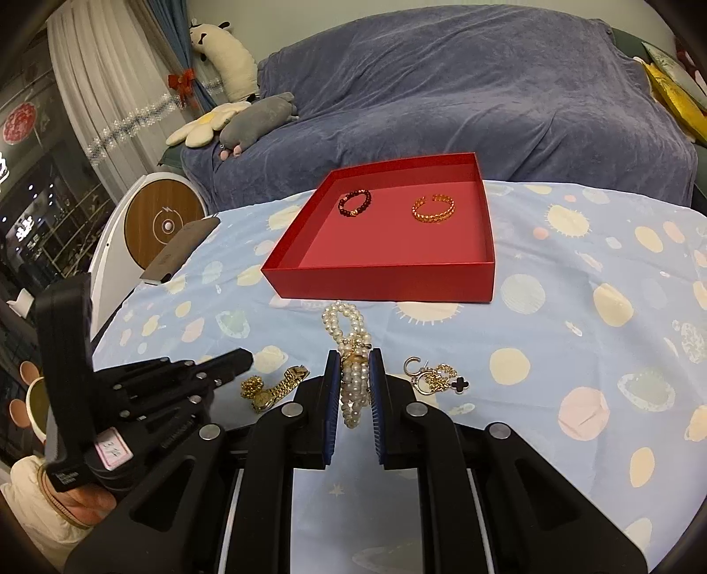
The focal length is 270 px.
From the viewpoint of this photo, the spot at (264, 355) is 268 mm away.
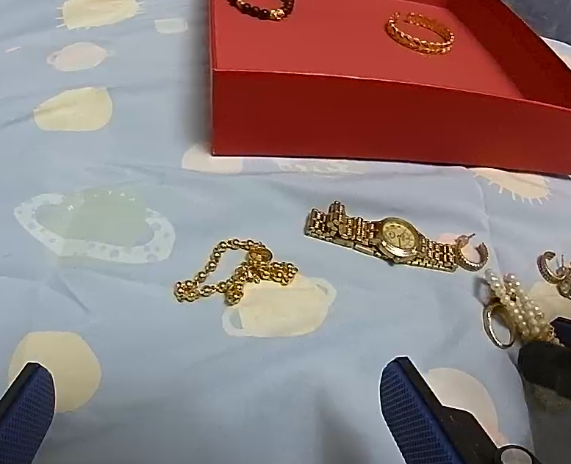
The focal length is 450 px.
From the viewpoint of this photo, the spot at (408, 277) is 191 mm away.
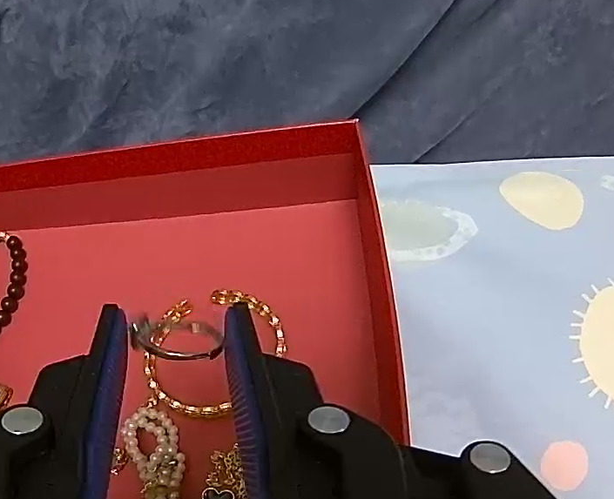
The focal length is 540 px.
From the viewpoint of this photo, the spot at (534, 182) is 268 mm away.
